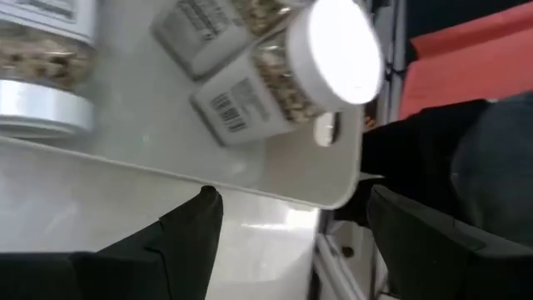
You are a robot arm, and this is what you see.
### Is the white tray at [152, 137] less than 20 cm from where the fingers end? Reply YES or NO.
YES

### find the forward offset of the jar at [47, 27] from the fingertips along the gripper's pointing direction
4.8 cm more.

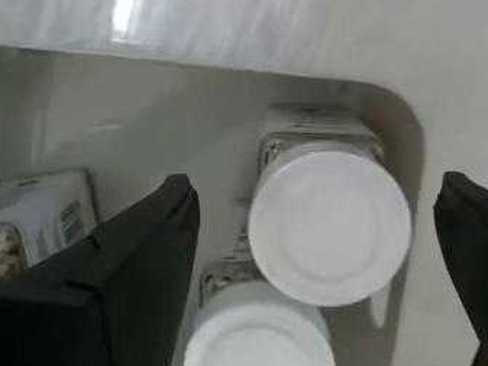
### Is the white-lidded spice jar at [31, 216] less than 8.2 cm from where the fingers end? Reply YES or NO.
NO

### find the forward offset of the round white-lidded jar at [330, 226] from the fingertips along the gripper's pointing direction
1.7 cm more.

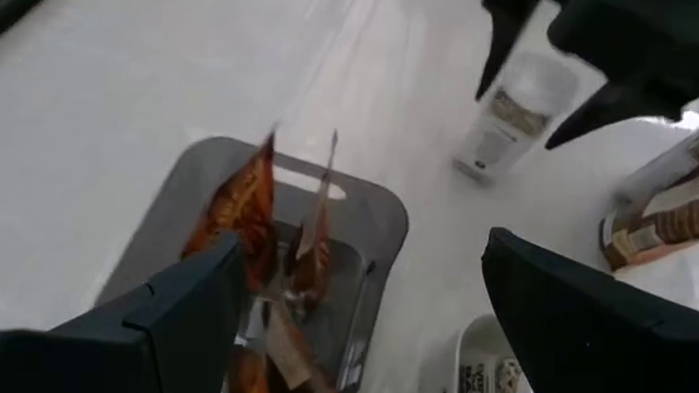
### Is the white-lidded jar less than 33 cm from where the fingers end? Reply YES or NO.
YES

